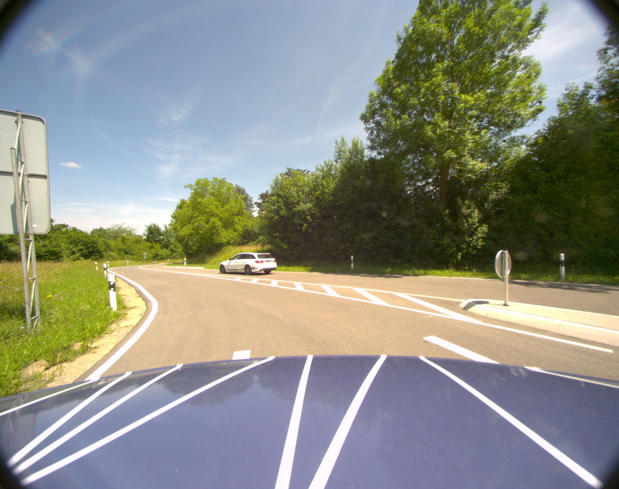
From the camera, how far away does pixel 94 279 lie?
1416 centimetres

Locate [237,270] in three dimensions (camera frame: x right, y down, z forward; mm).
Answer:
(-4785, 1555, 14176)

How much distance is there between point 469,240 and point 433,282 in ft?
14.2

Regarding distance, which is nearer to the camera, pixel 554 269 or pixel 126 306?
pixel 126 306

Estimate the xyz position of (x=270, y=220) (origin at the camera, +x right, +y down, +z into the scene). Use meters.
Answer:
(-4.32, -2.84, 23.57)

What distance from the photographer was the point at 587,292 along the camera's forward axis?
686 centimetres

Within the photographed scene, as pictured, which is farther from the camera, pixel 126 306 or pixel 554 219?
pixel 554 219

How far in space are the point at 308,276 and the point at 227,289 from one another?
16.4 ft

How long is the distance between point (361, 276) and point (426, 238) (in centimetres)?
504

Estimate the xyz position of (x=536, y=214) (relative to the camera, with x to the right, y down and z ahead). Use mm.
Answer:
(10738, -1562, 10321)

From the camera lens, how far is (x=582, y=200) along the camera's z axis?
33.4 feet

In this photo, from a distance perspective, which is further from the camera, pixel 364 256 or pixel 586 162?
pixel 364 256

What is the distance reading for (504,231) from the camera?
452 inches

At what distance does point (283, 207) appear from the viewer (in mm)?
19651

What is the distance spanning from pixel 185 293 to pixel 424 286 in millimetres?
9708

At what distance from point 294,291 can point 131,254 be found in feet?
217

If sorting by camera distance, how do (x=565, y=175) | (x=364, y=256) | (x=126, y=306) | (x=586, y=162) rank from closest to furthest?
(x=126, y=306) → (x=586, y=162) → (x=565, y=175) → (x=364, y=256)

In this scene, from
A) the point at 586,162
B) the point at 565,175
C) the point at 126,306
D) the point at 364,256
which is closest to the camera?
the point at 126,306

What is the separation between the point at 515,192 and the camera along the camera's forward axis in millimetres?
12540

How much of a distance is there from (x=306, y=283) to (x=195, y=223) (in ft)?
80.9

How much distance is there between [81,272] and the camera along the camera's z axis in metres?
20.2

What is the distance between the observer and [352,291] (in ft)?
26.4

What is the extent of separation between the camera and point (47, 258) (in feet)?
105
